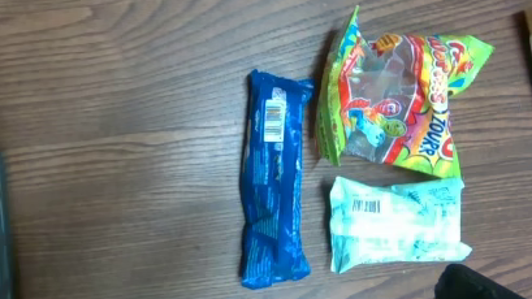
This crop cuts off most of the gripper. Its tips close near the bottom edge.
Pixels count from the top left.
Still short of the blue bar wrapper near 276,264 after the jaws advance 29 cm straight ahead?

No.

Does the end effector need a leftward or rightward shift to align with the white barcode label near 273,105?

Right for the white barcode label near 273,105.

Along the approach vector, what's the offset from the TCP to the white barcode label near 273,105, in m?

Roughly 0.267 m ahead of the tips.

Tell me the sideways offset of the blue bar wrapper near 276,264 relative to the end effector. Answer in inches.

I'd say 2.3 in to the right.

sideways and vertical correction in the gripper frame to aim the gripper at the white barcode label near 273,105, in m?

It's 0.057 m to the right and 0.063 m down in the gripper's frame.

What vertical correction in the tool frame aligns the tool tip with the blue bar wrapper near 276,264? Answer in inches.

The gripper's vertical error to the blue bar wrapper near 276,264, expressed in its own frame, is 7.1 in down.

